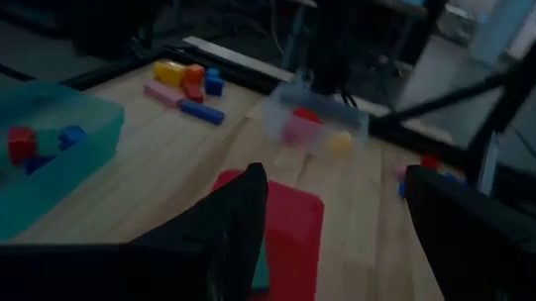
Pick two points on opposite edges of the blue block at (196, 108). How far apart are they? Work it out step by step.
True size ≈ 7.8 cm
Endpoints: (182, 103), (222, 119)
Size in pixels = √((222 - 182)² + (119 - 103)²) = 43 px
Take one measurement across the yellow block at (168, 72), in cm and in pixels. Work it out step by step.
True size ≈ 5.8 cm
Endpoints: (154, 67), (182, 77)
Size in pixels = √((182 - 154)² + (77 - 67)²) = 30 px
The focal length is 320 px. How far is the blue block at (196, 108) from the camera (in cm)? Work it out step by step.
Distance = focal length × true size / size in pixels = 320 × 7.8 / 43 = 58.0 cm
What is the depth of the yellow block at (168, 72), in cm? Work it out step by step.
Distance = focal length × true size / size in pixels = 320 × 5.8 / 30 = 61.9 cm
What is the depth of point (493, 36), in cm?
470.2
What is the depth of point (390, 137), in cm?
71.2
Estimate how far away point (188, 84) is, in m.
0.63
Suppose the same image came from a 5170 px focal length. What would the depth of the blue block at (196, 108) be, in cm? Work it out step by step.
Distance = focal length × true size / size in pixels = 5170 × 7.8 / 43 = 937.8 cm
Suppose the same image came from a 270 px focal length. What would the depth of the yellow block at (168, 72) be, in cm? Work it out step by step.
Distance = focal length × true size / size in pixels = 270 × 5.8 / 30 = 52.2 cm
